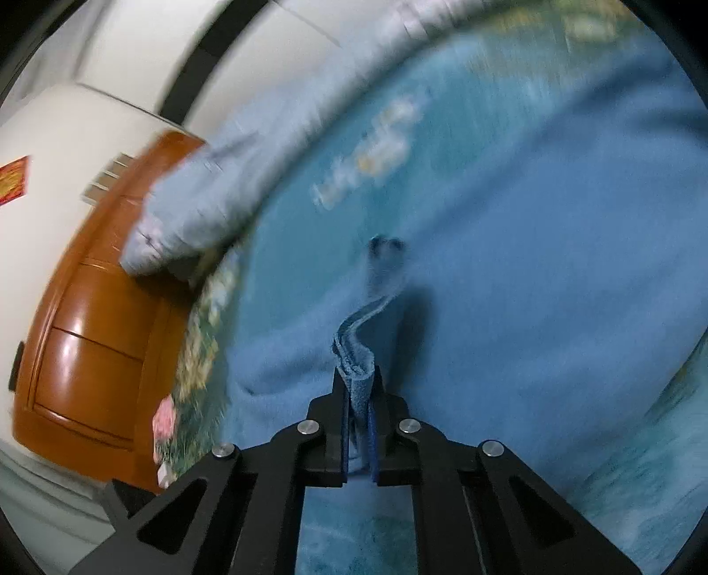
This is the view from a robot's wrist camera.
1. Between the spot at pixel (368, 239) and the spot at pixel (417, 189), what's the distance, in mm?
The distance is about 62 mm.
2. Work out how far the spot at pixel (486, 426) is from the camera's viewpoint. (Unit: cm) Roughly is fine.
I'd estimate 10 cm.
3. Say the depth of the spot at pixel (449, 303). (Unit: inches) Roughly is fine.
Roughly 6 in.
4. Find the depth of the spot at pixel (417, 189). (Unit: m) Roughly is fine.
It's about 0.20 m away.
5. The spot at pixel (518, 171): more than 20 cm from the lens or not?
No
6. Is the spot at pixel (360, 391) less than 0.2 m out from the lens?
Yes
